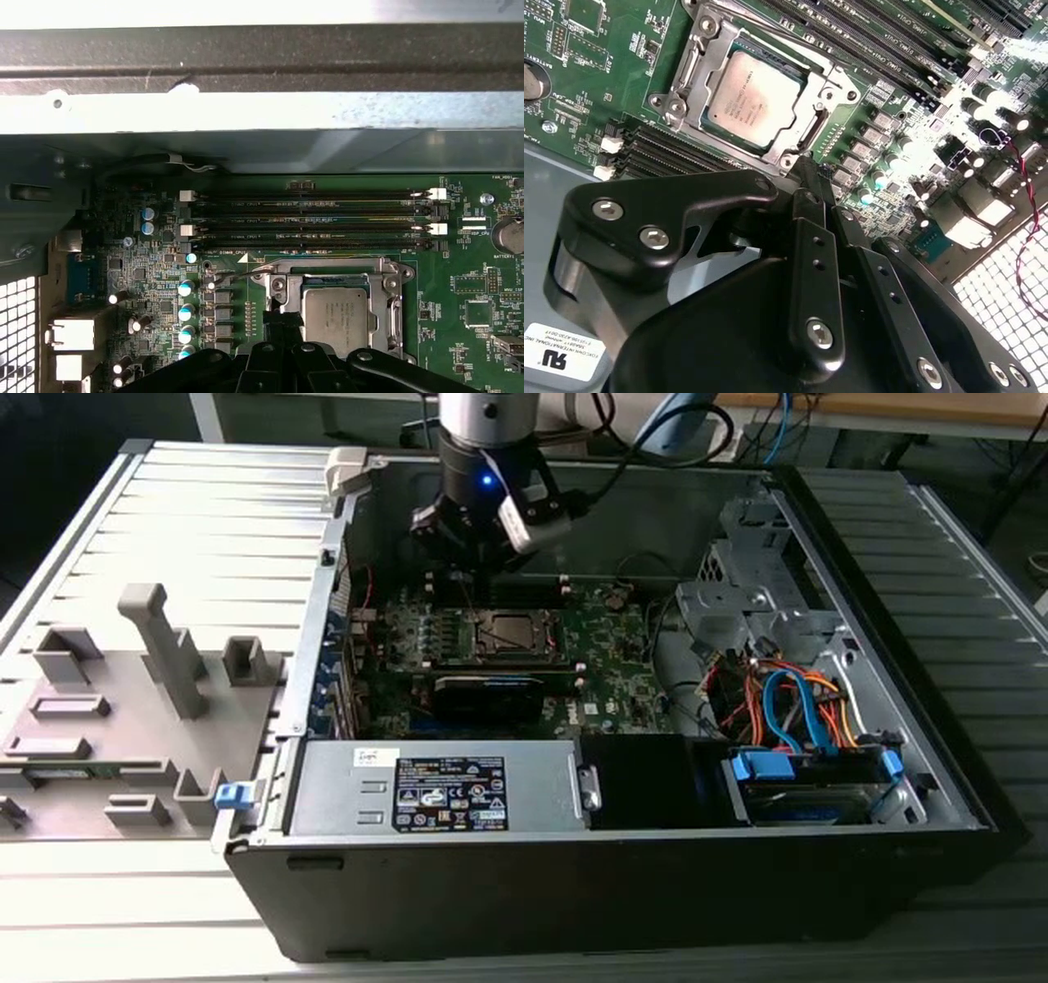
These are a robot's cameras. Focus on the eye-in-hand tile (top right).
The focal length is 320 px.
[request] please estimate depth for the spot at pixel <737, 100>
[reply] 6.9 in, roughly.
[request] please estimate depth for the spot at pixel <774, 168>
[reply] 8.0 in, roughly.
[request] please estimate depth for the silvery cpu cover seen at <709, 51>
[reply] 6.4 in, roughly.
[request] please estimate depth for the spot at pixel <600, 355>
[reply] 5.2 in, roughly.
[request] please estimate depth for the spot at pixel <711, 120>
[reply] 7.1 in, roughly.
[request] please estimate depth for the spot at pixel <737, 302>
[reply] 2.8 in, roughly.
